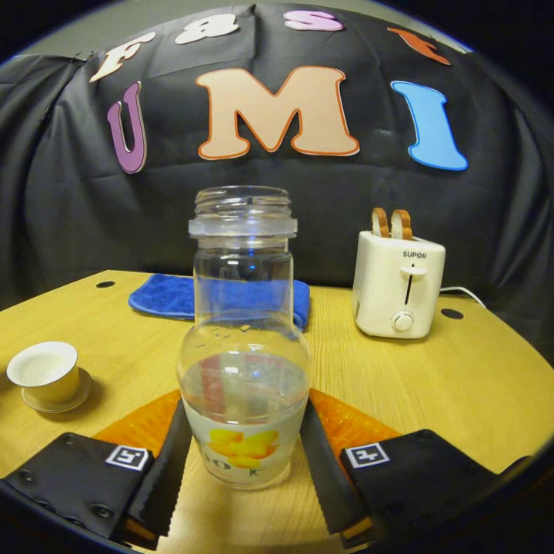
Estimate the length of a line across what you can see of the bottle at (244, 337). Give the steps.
Real size ≈ 5.2 cm
Edges: (185, 336), (304, 339)
Size in pixels = √((304 - 185)² + (339 - 336)²) = 119 px
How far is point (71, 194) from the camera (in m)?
0.649
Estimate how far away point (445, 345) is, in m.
0.276
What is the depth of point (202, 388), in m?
0.092
